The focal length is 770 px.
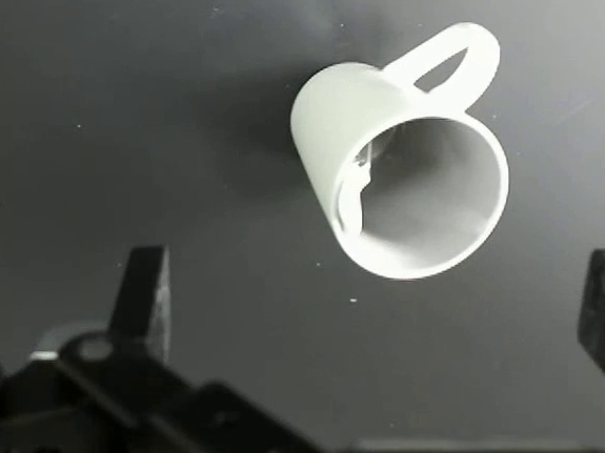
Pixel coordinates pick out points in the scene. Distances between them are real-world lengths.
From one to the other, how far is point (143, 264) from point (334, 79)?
30.7 centimetres

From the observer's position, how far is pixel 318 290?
0.529 meters

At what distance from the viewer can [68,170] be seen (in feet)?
1.486

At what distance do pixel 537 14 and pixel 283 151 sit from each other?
0.174 m

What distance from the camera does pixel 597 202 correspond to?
54.6 cm

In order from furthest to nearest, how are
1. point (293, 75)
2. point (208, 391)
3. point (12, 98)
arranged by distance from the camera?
point (293, 75) → point (12, 98) → point (208, 391)

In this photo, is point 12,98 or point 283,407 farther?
point 283,407

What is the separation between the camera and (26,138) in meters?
0.438

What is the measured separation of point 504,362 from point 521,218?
0.120 meters

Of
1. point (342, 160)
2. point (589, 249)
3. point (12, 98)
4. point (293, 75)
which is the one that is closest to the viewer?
point (342, 160)

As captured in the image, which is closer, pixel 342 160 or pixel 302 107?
pixel 342 160

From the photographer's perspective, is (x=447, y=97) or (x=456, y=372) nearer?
(x=447, y=97)

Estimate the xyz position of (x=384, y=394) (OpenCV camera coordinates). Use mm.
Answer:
(59, 123, 583)

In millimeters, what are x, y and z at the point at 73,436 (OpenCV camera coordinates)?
(-34, 31, 113)

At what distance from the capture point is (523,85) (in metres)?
0.495

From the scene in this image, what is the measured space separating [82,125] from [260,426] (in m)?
0.381

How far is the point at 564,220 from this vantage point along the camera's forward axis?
1.793ft

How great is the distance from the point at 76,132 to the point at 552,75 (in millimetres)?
297

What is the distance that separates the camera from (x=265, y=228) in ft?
1.638

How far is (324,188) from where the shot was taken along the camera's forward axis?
0.369 metres

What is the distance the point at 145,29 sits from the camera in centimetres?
42.7

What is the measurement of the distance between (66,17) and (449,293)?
1.039 feet

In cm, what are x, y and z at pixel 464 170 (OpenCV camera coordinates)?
(8.1, -2.9, 39.9)
